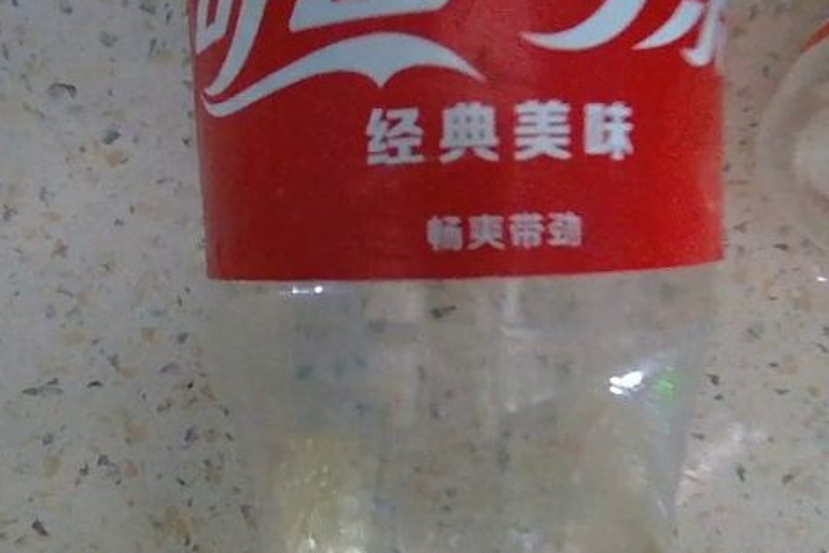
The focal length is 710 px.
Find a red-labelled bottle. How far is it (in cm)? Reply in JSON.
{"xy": [459, 112], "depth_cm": 5.8}
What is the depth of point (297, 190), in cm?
6.4
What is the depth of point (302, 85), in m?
0.062
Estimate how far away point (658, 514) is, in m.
0.130
